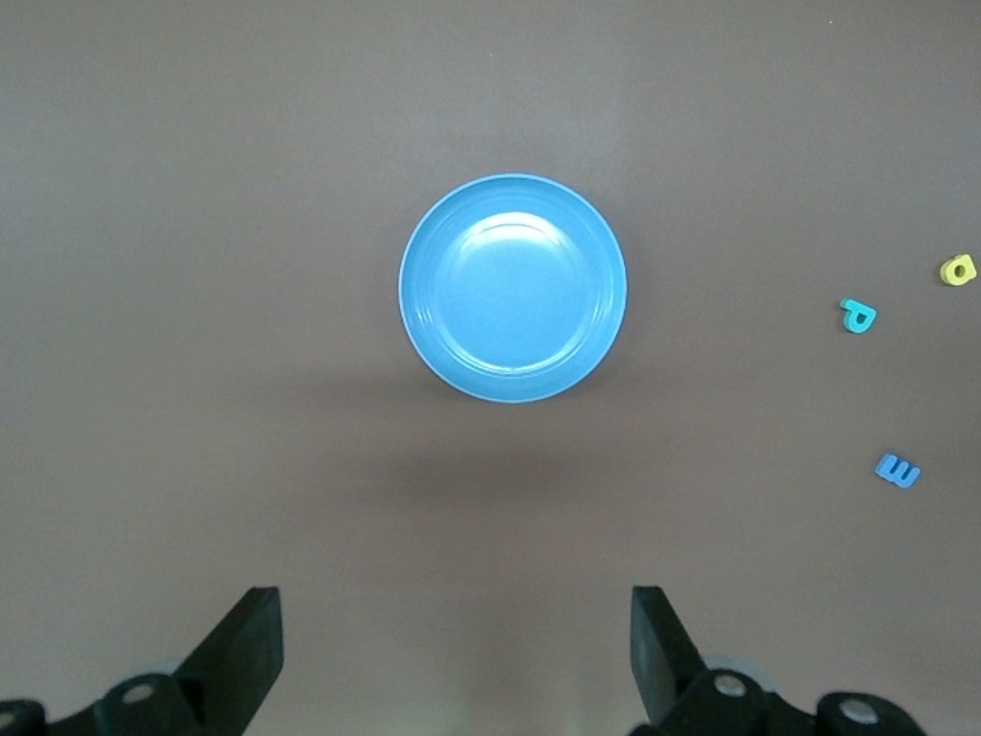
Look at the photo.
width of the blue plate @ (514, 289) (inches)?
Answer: 7.9
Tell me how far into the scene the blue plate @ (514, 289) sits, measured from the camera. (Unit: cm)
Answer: 53.2
